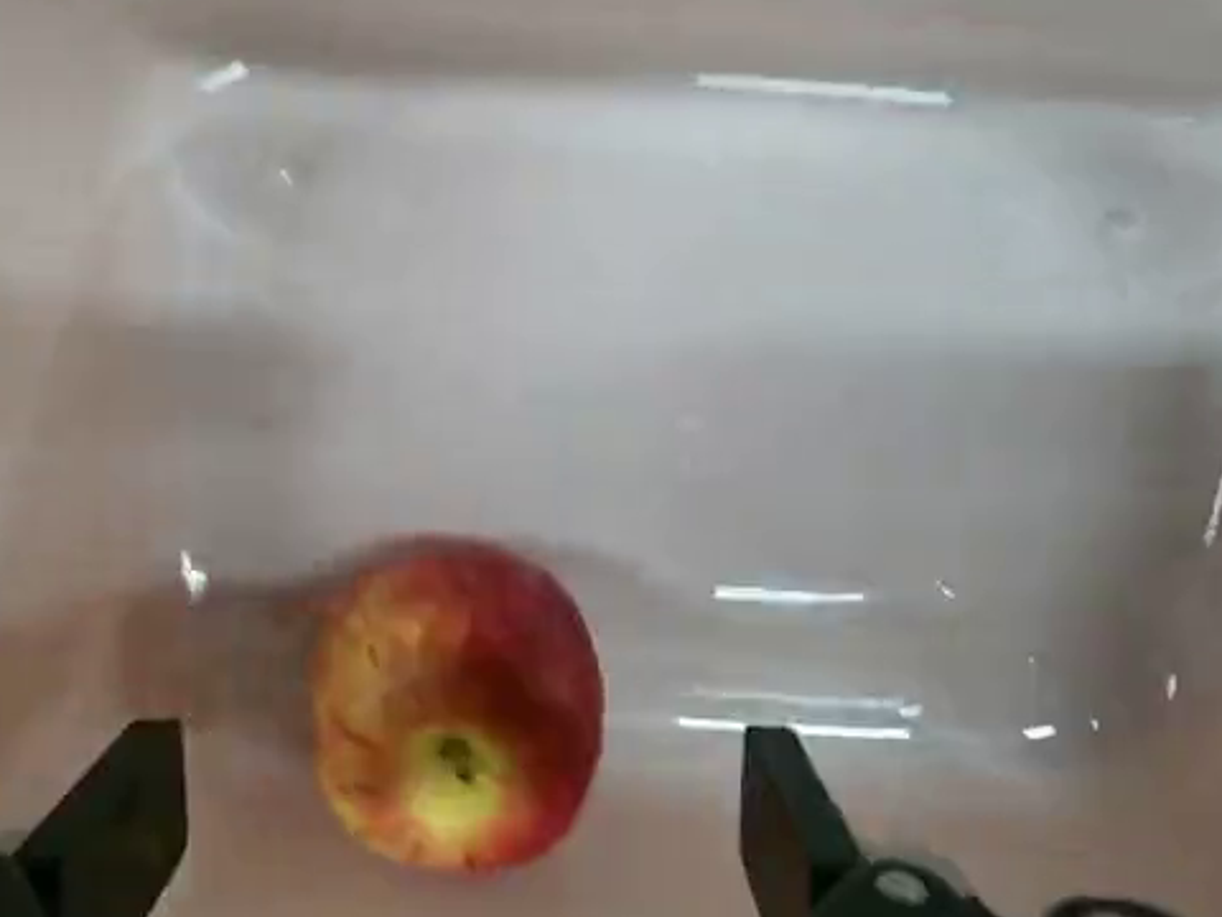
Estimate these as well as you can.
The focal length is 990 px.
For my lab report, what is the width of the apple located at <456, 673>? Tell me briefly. My estimate is 6.2 centimetres.
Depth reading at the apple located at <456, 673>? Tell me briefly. The depth is 20.4 centimetres.
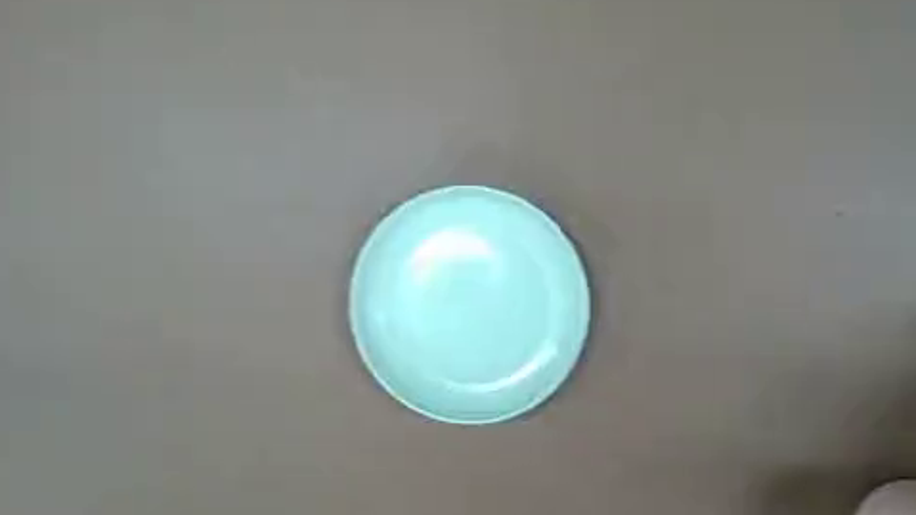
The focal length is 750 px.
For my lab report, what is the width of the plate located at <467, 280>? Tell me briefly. My estimate is 20.4 centimetres.
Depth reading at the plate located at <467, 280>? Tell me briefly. The depth is 63.9 centimetres.
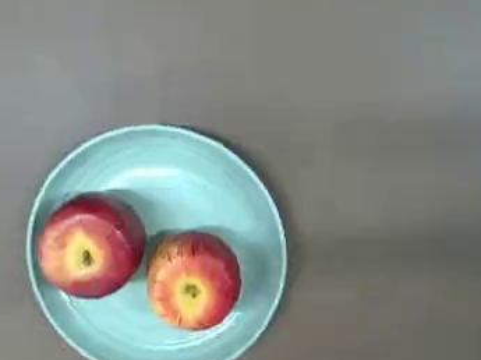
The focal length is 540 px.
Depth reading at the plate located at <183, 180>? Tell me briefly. The depth is 41.7 centimetres.
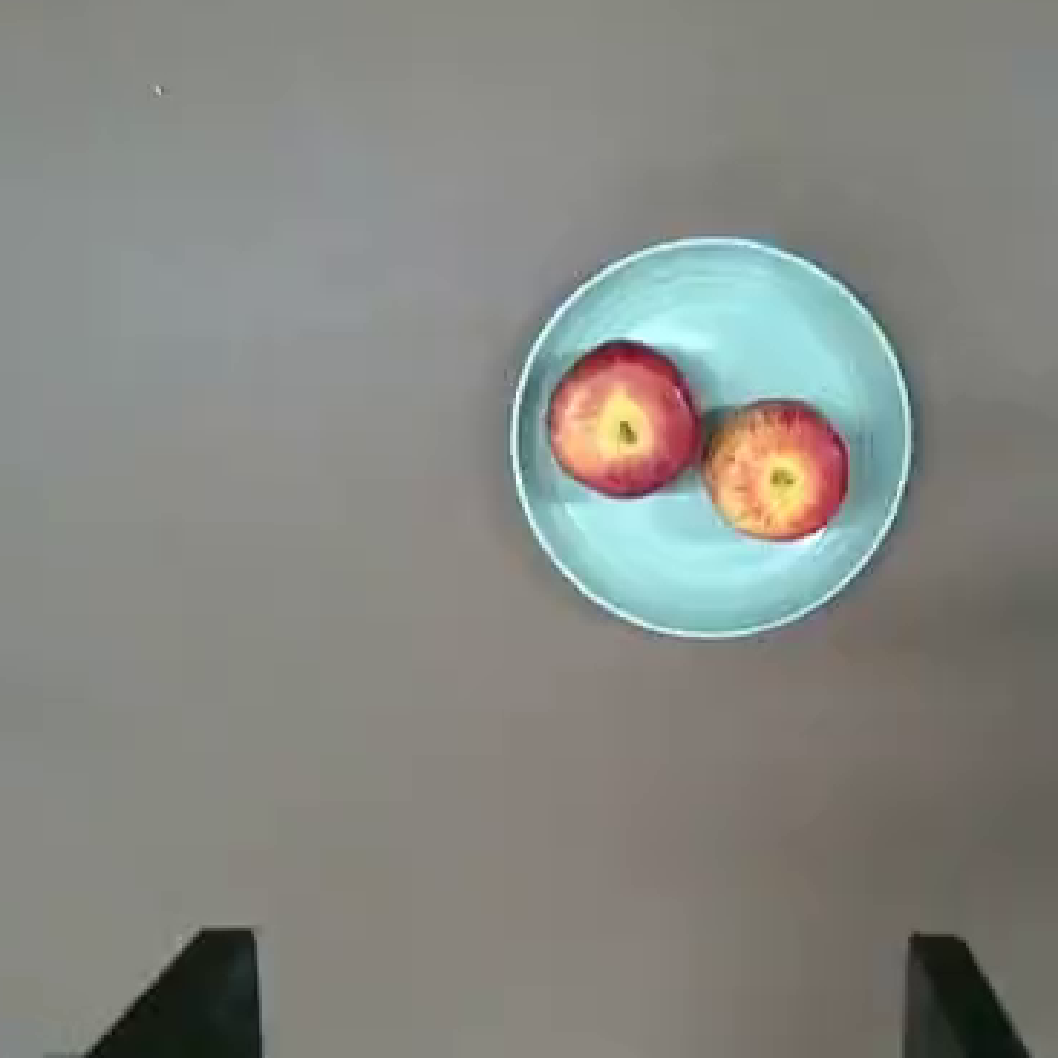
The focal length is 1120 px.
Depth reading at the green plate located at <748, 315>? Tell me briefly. The depth is 56.4 centimetres.
